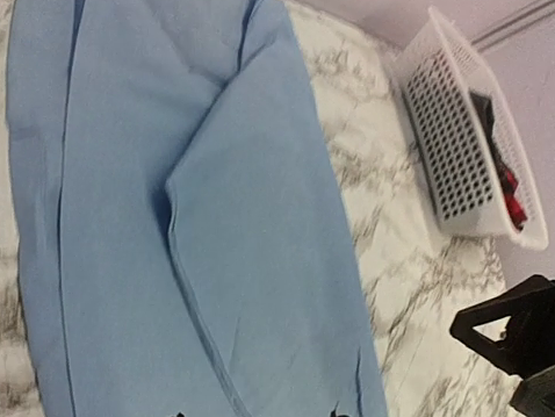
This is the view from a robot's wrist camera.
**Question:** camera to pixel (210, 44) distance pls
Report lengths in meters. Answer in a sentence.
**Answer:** Relative to the camera, pixel (210, 44) sits at a depth of 0.294 meters.

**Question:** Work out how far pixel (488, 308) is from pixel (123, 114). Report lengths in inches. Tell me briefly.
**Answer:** Straight-line distance, pixel (488, 308) to pixel (123, 114): 9.7 inches.

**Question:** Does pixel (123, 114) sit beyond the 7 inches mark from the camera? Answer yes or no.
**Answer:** yes

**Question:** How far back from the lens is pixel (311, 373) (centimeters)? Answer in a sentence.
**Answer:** From the lens, pixel (311, 373) is about 26.6 centimeters away.

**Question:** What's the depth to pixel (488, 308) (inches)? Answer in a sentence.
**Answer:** Looking through the camera, pixel (488, 308) is about 7.8 inches away.

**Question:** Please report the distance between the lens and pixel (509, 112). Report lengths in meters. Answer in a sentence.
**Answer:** Pixel (509, 112) lies at roughly 0.607 meters from the camera.

